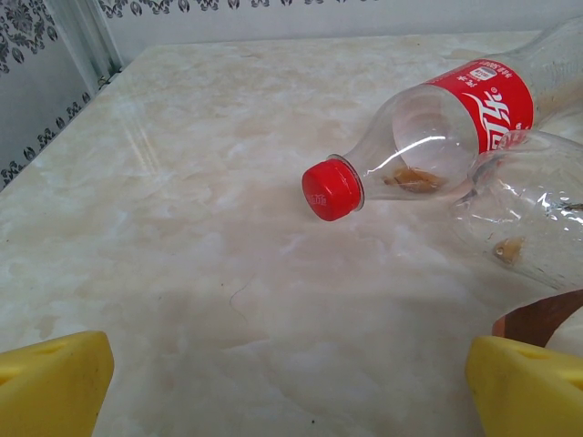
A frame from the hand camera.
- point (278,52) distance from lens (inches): 15.5
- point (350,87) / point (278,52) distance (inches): 4.6
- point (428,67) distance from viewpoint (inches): 13.2
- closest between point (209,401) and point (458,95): point (209,401)
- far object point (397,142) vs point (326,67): point (326,67)
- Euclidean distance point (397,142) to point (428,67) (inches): 7.8
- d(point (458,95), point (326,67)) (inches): 7.8
